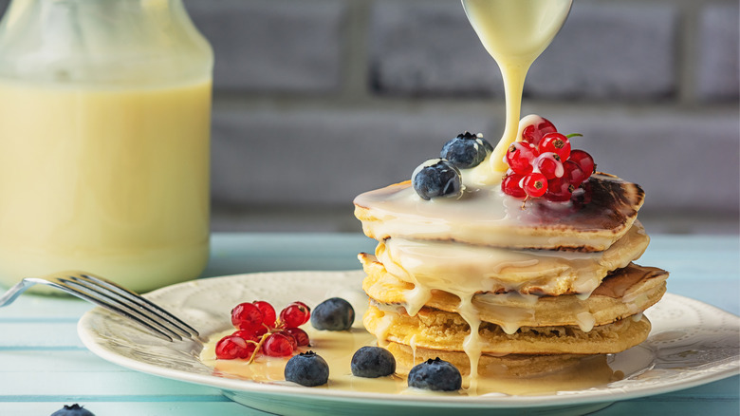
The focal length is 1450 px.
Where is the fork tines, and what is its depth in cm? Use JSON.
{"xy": [124, 304], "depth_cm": 44.5}
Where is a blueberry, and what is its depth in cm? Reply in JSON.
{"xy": [436, 179], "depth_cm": 41.7}
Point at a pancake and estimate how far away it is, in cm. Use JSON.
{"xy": [536, 309], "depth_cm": 41.1}
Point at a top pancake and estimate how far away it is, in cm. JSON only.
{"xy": [505, 217], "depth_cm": 40.9}
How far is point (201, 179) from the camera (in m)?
0.542
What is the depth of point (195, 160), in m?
0.536
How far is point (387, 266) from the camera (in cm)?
42.7
